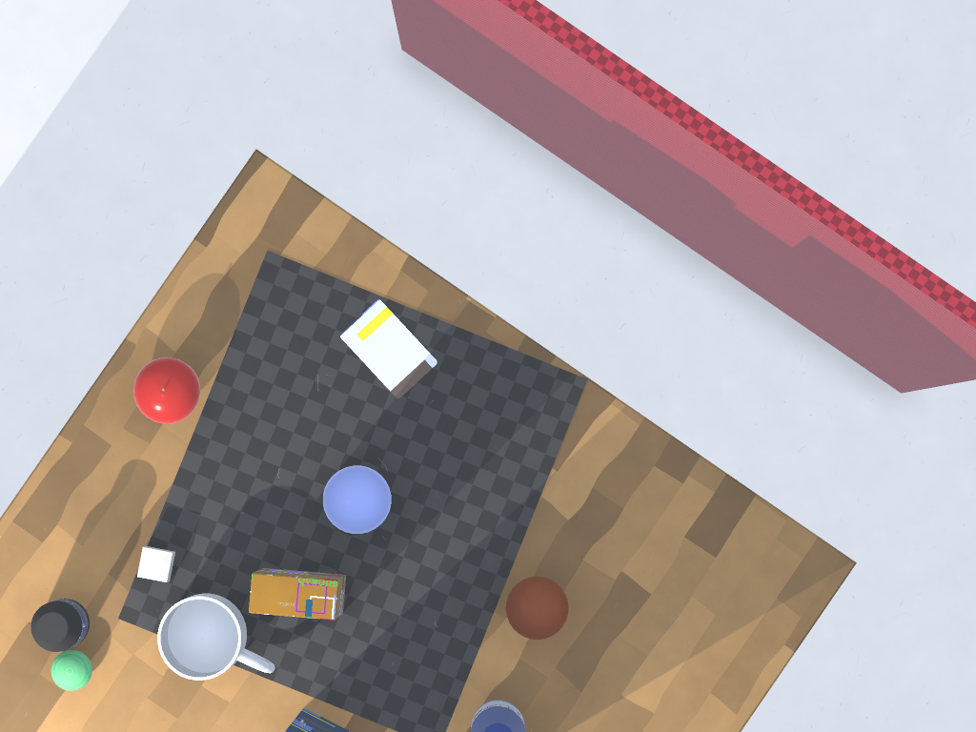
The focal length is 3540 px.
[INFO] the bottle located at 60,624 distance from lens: 3.37m
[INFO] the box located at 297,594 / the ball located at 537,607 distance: 0.25m
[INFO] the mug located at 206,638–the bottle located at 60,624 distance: 0.16m
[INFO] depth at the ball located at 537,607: 3.41m
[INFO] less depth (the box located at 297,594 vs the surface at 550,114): the box located at 297,594
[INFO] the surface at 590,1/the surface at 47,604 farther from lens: the surface at 590,1
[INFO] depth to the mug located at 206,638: 3.46m
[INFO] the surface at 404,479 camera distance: 3.47m
